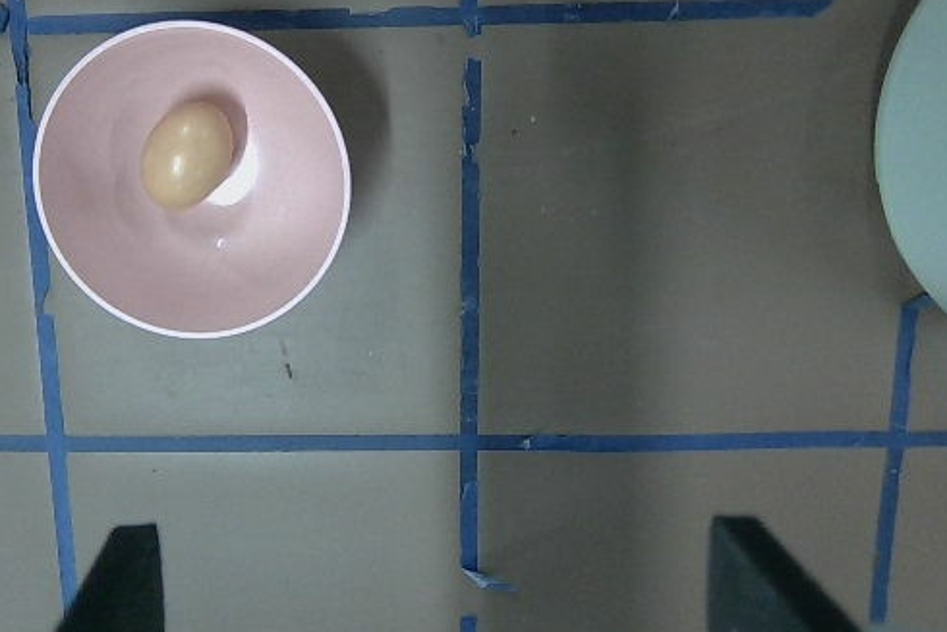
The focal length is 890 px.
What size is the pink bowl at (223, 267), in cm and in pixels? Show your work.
True size ≈ 15.0 cm
Opposite edges: (191, 22), (191, 337)
Apparent size = 337 − 22 = 315 px
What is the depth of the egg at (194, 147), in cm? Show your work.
True size ≈ 5.4 cm
Opposite edges: (149, 193), (224, 118)
Apparent size = √((224 − 149)² + (193 − 118)²) = 106 px
Depth = focal length × true size ÷ apparent size = 890 × 5.4 ÷ 106 = 45.3 cm
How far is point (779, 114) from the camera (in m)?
0.469
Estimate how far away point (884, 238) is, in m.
0.480
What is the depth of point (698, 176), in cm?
47.8
